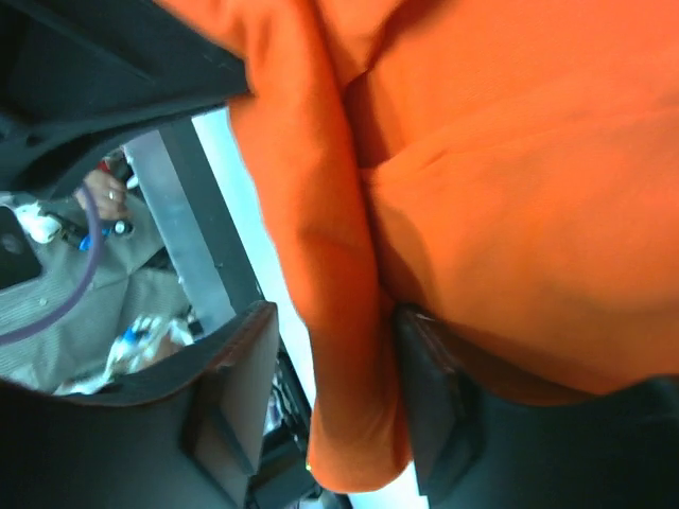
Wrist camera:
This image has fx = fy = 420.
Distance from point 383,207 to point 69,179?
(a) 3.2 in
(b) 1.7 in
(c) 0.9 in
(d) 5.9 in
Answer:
(d)
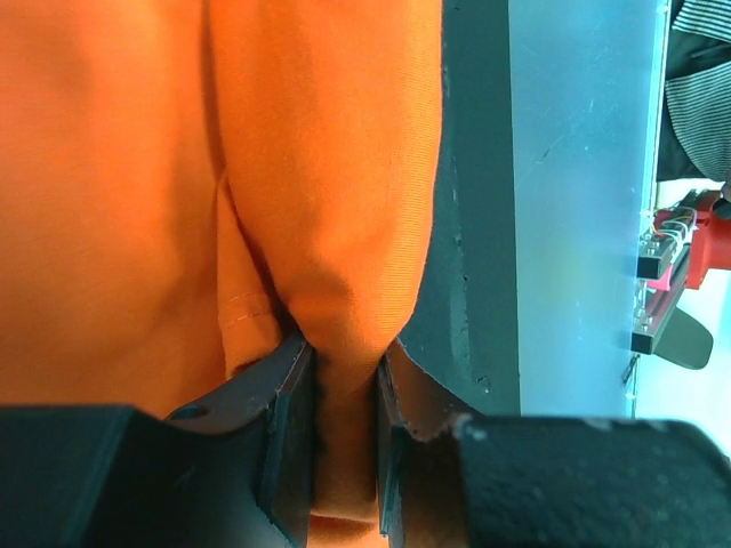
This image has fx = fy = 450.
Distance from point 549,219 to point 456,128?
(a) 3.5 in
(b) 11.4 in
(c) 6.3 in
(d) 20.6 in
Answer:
(c)
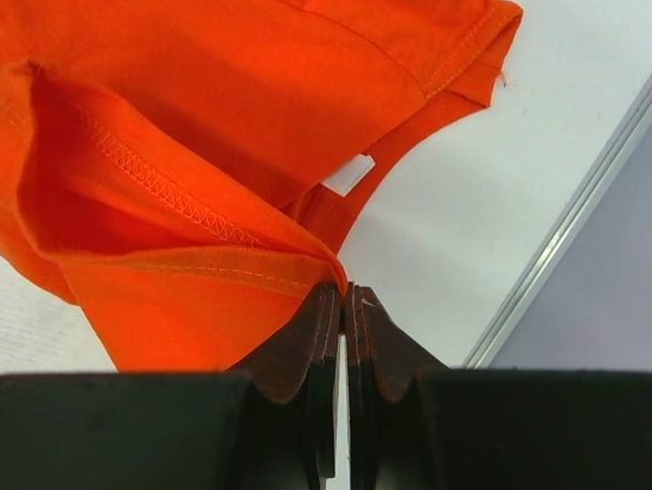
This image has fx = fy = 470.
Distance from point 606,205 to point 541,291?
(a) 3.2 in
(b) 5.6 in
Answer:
(a)
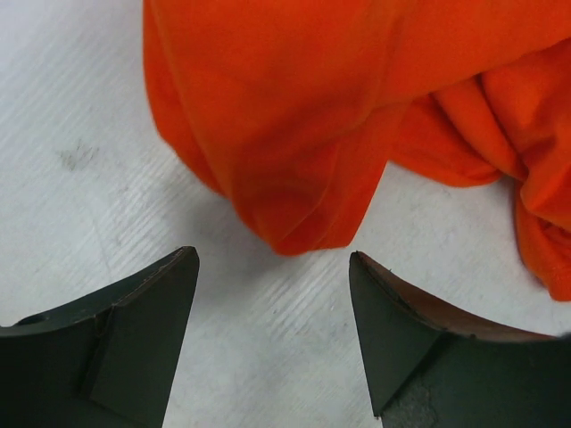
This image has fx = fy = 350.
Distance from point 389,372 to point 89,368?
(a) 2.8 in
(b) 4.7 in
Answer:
(a)
